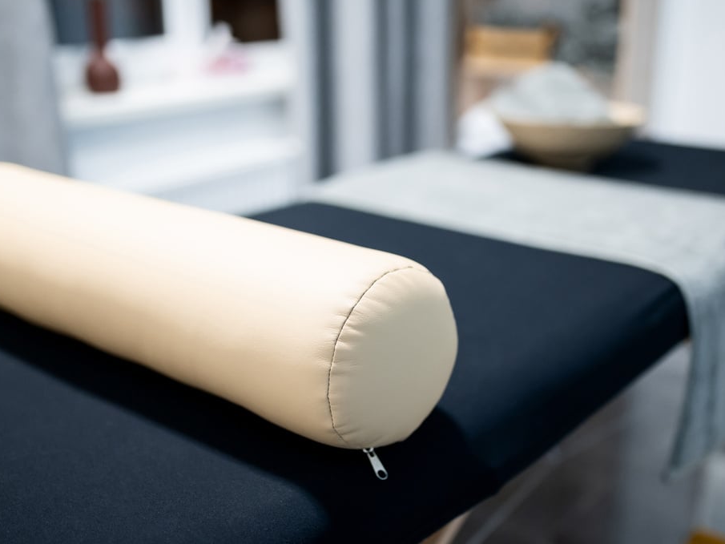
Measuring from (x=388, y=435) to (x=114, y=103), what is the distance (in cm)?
194

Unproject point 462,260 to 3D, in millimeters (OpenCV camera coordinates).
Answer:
(150, -17, 1298)

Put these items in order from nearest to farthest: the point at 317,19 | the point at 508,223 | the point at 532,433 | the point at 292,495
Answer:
the point at 292,495, the point at 532,433, the point at 508,223, the point at 317,19

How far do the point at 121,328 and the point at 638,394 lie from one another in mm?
1887

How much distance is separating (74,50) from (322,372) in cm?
223

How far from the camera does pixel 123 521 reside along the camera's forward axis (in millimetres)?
729

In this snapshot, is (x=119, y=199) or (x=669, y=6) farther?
(x=669, y=6)

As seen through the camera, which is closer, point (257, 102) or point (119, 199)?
point (119, 199)

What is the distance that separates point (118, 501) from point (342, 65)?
257cm

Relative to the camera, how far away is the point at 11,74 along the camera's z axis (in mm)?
2183

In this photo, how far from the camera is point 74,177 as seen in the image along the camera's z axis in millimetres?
2544

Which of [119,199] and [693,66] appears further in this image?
[693,66]

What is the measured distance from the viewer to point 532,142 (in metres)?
1.84

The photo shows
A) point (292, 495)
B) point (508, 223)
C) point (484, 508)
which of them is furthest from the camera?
point (484, 508)

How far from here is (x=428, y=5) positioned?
332cm

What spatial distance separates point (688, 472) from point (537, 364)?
129 cm

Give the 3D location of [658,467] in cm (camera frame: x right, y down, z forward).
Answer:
(73, 48, 212)

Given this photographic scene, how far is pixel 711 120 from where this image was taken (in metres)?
3.20

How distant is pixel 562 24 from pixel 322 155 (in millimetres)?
1086

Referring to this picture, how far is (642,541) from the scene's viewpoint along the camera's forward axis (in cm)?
184

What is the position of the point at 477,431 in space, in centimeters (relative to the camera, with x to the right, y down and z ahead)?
(12, 17, 90)

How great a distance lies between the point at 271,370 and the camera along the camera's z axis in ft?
2.60

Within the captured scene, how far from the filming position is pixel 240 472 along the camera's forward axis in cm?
80
